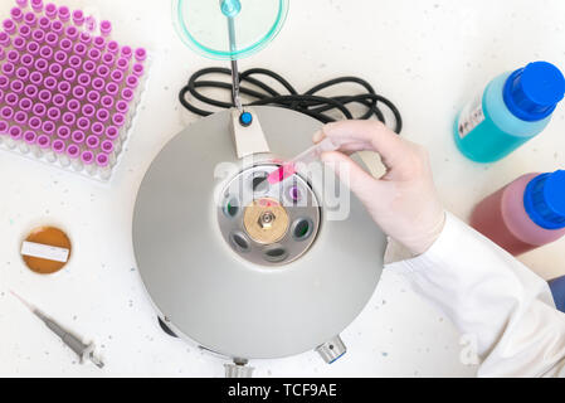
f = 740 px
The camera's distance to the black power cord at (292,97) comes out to 755 mm.
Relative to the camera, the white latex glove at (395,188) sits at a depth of 644 mm.
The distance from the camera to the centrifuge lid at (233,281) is 617 mm.
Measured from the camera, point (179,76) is 790 mm away.
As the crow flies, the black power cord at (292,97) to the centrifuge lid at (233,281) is 227 mm.
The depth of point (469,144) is 762 mm.
